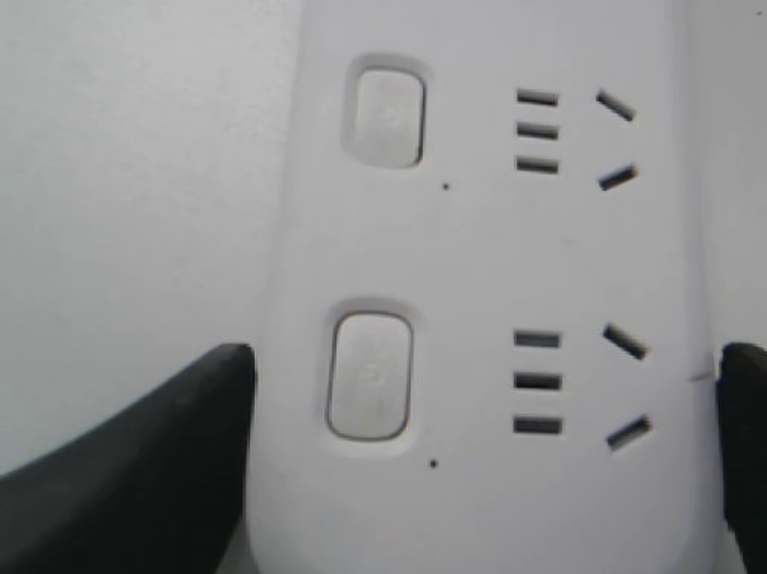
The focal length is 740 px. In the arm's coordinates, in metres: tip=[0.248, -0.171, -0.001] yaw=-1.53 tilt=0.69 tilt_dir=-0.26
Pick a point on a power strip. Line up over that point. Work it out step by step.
Power strip: at (487, 426)
Spot straight below the gripper: (492, 428)
Gap right in the picture ≈ -0.004 m
Gap up in the picture ≈ 0.000 m
Picture right, in the arm's axes = (cos(yaw), sin(yaw)) = (cos(-1.53), sin(-1.53)) = (0.041, -0.999)
Picture up, in the arm's axes = (-sin(yaw), cos(yaw)) = (0.999, 0.041)
Move = gap right · picture right + gap up · picture up = -0.004 · (0.041, -0.999) + 0.000 · (0.999, 0.041) = (0.000, 0.004) m
Target = tip + move = (0.248, -0.171) + (0.000, 0.004) = (0.248, -0.167) m
Length of the move = √(0.000² + 0.004²) = 0.004 m
Already lined up (within 0.02 m)? 0.004 < 0.02, so yes
